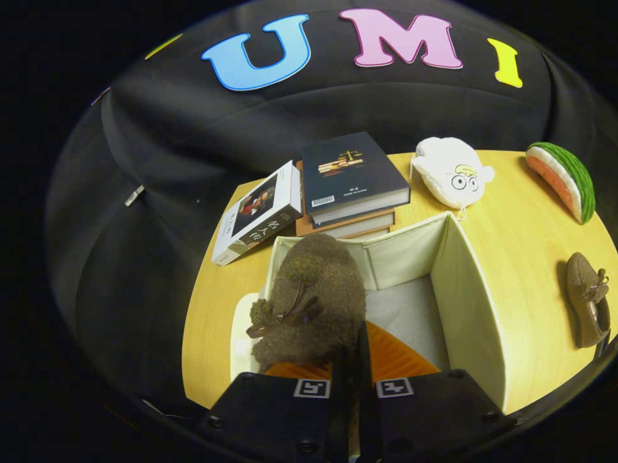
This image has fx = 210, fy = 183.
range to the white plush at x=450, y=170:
12 inches
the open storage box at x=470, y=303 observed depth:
6 inches
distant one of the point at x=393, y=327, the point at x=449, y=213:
the point at x=393, y=327
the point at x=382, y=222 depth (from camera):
14 inches
